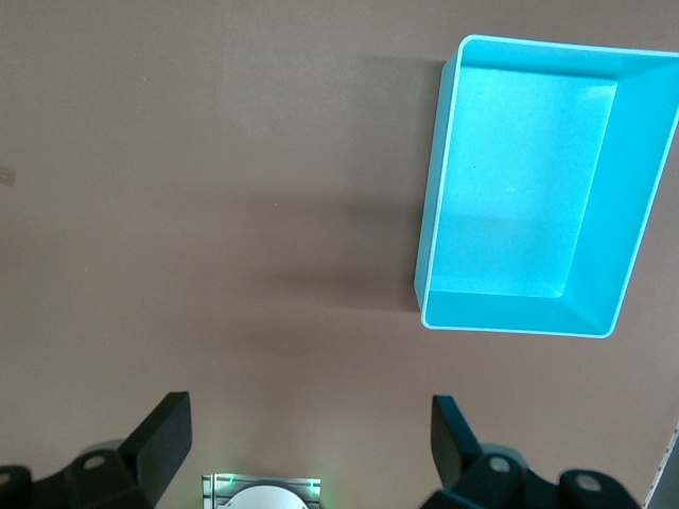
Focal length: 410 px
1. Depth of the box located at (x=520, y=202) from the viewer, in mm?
550 mm
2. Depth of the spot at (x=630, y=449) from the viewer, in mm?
677 mm
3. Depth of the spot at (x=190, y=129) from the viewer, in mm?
513 mm
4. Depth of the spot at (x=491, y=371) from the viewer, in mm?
627 mm
